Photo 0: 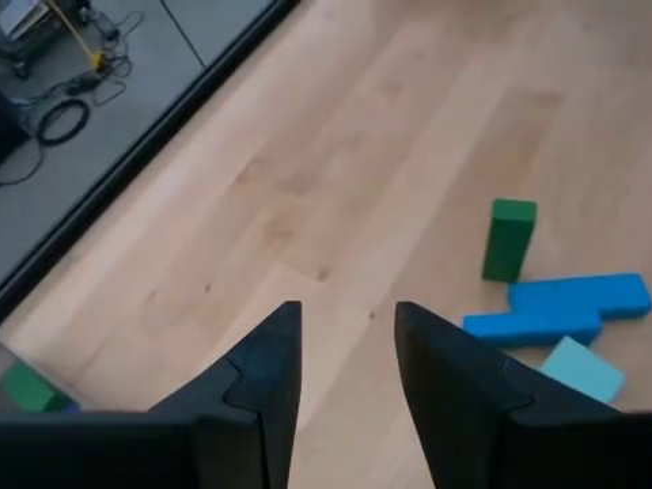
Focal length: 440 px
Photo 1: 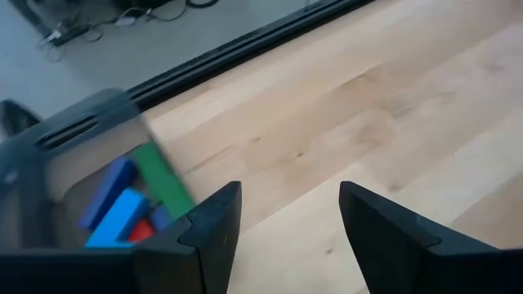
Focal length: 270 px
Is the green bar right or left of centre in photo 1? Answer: Left.
